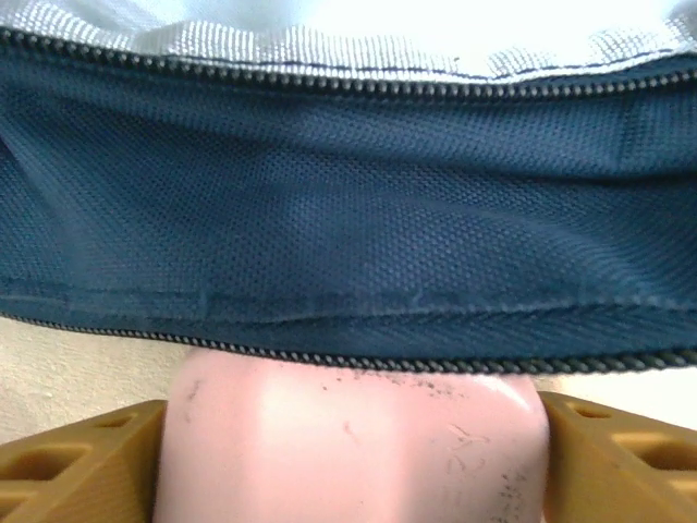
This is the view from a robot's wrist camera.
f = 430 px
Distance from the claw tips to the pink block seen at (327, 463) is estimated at 27 mm.
